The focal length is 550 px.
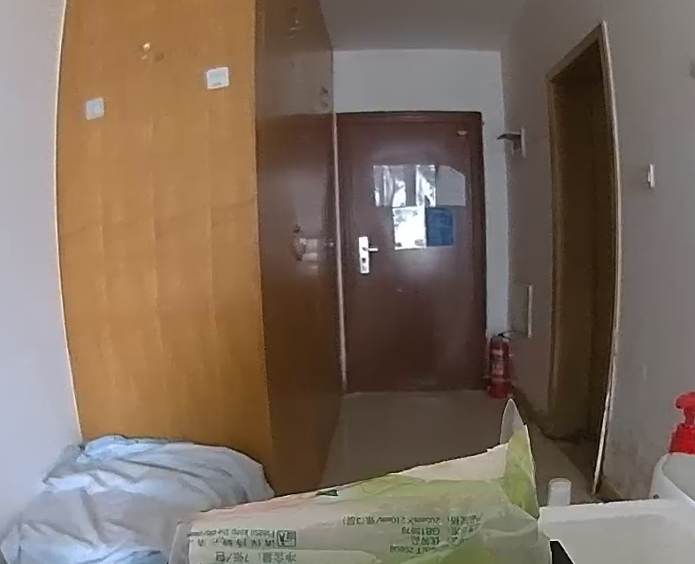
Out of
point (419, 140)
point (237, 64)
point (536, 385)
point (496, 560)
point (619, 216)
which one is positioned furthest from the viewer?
point (419, 140)

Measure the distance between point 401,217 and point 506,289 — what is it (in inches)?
35.98

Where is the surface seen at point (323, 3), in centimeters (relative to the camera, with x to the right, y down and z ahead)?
(-15.7, -171.7, 300.6)

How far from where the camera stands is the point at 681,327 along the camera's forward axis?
151.1 cm

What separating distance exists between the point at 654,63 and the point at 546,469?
6.203 feet

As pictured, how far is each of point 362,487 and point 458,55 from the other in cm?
419.1

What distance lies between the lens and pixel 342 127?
12.705 feet

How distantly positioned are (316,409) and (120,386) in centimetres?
106.2

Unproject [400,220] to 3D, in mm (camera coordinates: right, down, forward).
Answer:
(370, -445, 3885)

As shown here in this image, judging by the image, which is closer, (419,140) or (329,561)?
(329,561)

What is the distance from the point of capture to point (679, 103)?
1466mm

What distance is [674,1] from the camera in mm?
1392

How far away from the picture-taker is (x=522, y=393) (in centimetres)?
340.8

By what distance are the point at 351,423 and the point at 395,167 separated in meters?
1.84

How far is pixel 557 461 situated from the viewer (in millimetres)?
2477

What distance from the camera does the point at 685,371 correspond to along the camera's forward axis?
147.3 centimetres

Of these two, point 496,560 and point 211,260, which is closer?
point 496,560

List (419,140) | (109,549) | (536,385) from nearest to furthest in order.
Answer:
(109,549)
(536,385)
(419,140)

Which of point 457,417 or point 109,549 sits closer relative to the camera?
point 109,549

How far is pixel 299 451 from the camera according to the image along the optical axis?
184.1 cm

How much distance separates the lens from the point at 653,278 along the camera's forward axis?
1.71 metres

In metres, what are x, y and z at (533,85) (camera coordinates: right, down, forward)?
(1.097, -1.252, 3.059)

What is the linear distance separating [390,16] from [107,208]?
2.55 m
